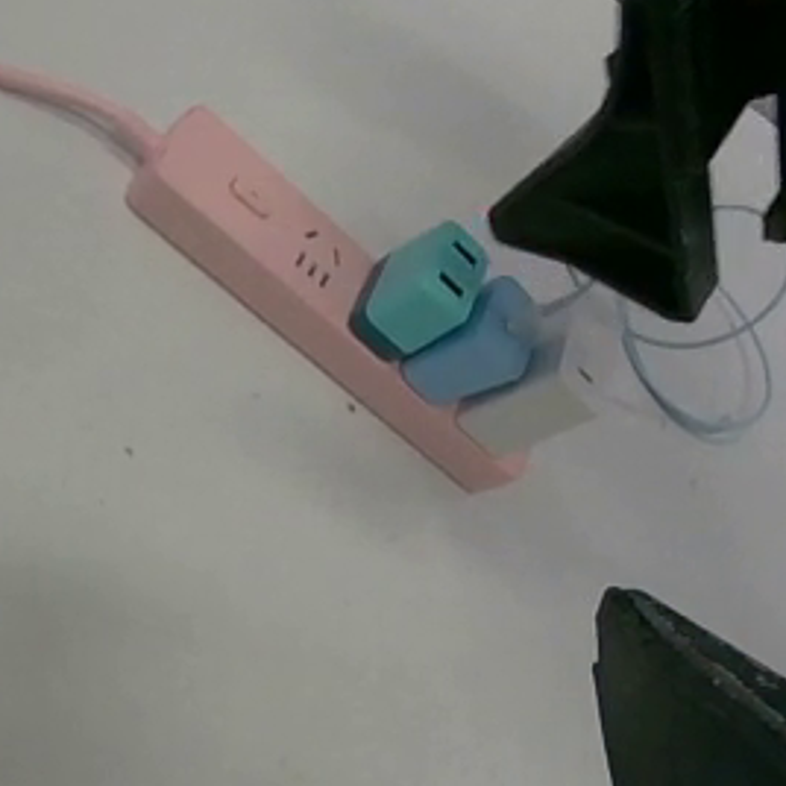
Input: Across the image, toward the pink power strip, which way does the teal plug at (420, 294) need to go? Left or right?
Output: left
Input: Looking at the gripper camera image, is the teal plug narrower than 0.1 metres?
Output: Yes.
